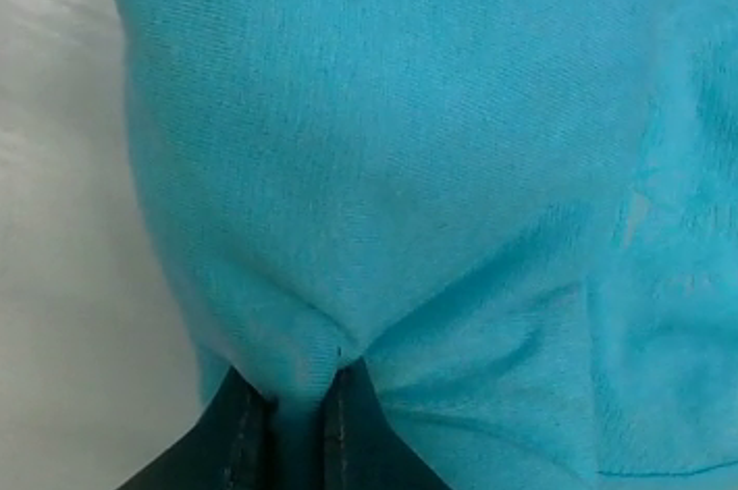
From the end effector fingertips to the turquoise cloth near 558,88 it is 2.6 inches.
